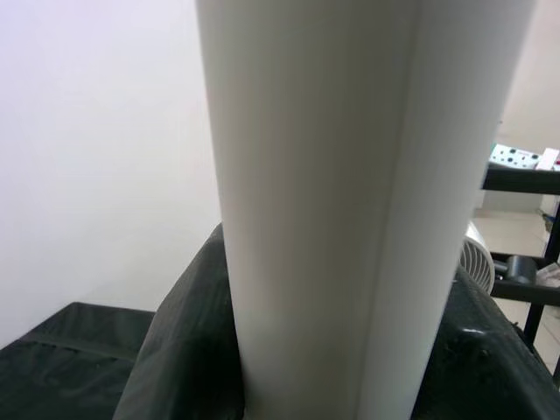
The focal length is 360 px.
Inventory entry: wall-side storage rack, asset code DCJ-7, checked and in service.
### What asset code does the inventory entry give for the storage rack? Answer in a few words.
DCJ-7

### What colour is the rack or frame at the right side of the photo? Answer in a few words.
It is black.

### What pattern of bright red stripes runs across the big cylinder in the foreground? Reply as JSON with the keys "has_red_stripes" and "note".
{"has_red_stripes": false, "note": "The big cylinder has no red stripes; it is plain whitish, with a faint line running along its length."}

### Camera distance of the spot near (349, 211), in inches? No need to be exact. Tell me briefly.
2 inches.

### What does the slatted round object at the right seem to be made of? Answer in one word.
Plastic

### What's the distance to pixel (331, 211) from the camera position, in inches? No need to be exact. Tell me briefly.
Around 2 inches.

